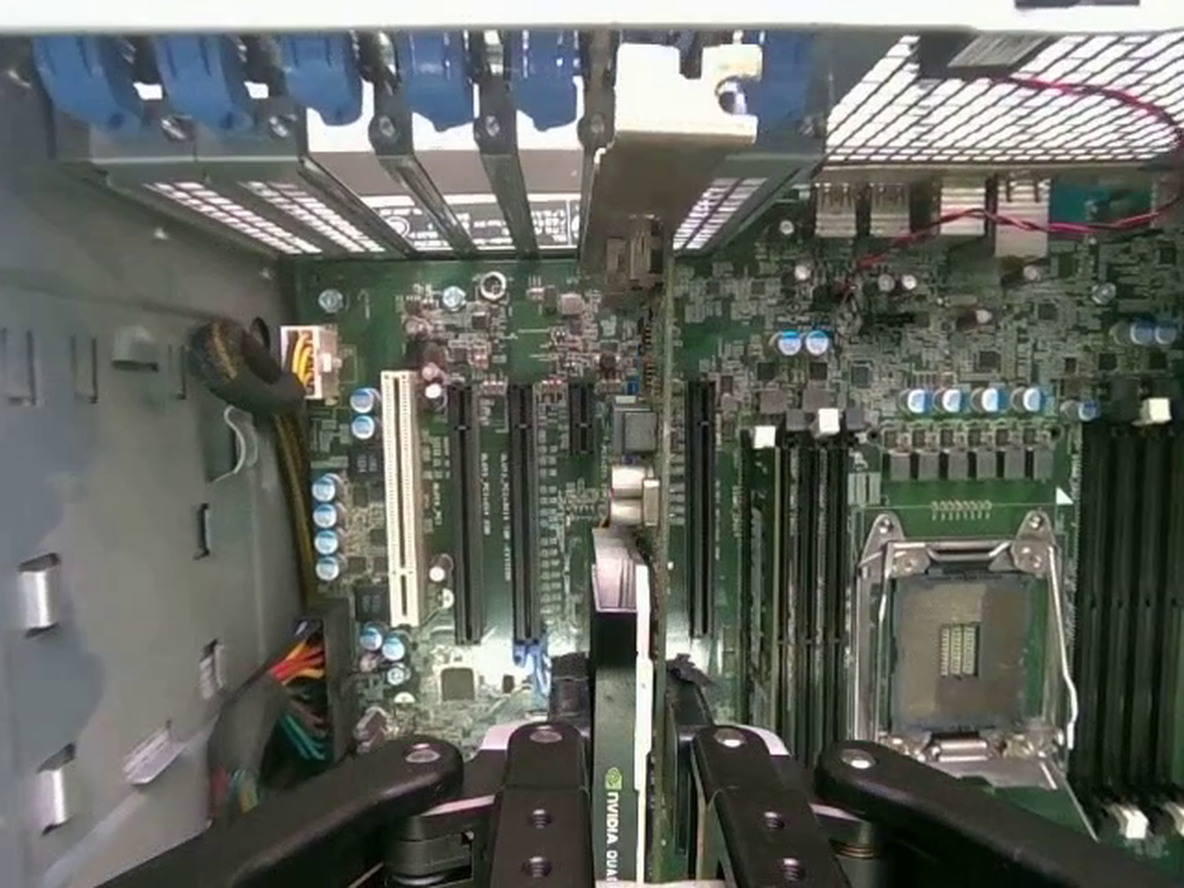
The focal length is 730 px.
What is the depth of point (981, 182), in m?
0.222
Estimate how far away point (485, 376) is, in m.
0.253
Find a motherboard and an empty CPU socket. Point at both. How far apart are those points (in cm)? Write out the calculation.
Motherboard: pixel (888, 313), depth ≈ 24.9 cm
Empty CPU socket: pixel (962, 648), depth ≈ 26.5 cm
Gap in the image plane ≈ 12.4 cm
Depth gap = 26.5 - 24.9 = 1.6 cm
Distance = √(gap in the image plane² + depth gap²) = √(12.4² + 1.6²) = 12.5 cm
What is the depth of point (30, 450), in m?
0.134
